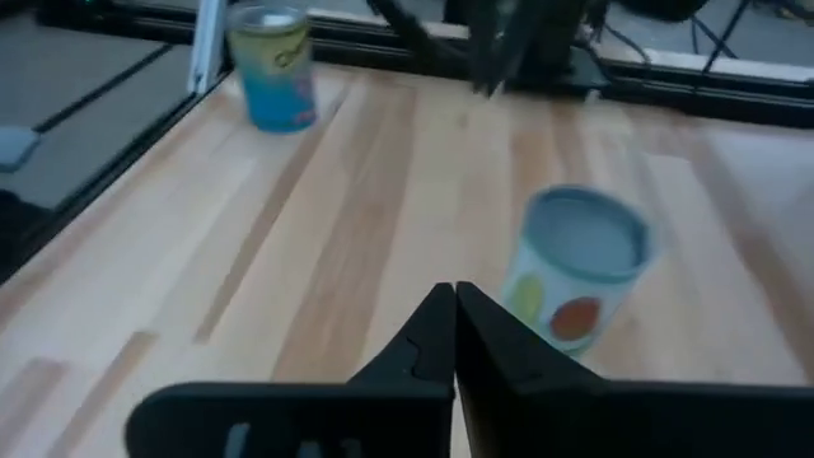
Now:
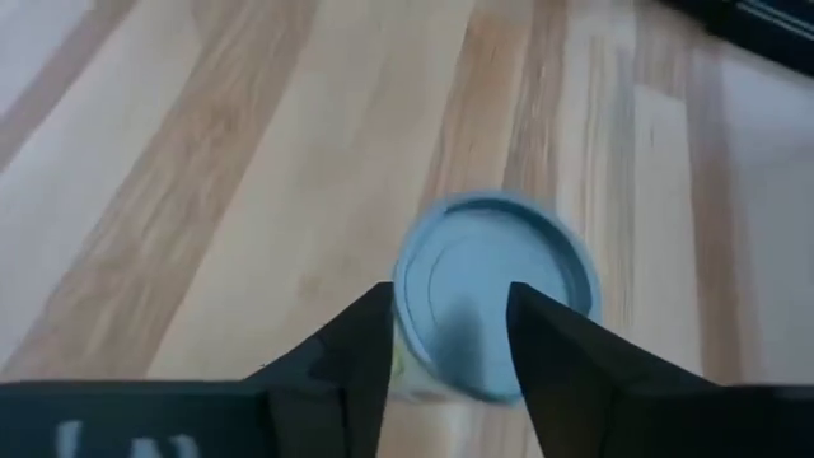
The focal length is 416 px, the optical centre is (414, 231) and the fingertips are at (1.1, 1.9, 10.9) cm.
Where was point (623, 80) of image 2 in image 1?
[632, 152]
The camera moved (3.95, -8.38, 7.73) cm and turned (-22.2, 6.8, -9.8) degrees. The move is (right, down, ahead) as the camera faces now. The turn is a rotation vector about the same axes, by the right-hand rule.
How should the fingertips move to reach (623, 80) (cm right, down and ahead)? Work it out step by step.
Same point in image 1: (632, 152)
Lens distortion: small
Corrected for the turn = (632, 152) rotated by (22.2, -6.8, 9.8) degrees = (623, 14)
Shift in y = 14 - 80 = -66 px
Pixels from centre = 14 - 231 = -217 px
Depth = (focal length * move down - pixels from centre * move ahead) / shift = (416 * (-8.38) - (-217) * 7.73) / (-66) = (-3486.08 - (-1677.41)) / (-66) = -1808.67 / (-66) = 27.4 cm
Right of the camera = (x - centre x) * depth / focal length = (623 - 414) * 27.4 / 416 = 13.8 cm
Down from the camera = (y - centre y) * depth / focal length = (80 - 231) * 27.4 / 416 = -9.9 cm
Offset = (right, down, depth) - fingertips = (13.8, -9.9, 27.4) - (1.1, 1.9, 10.9) = (12.7, -11.8, 16.5) cm
Between the fingers? no
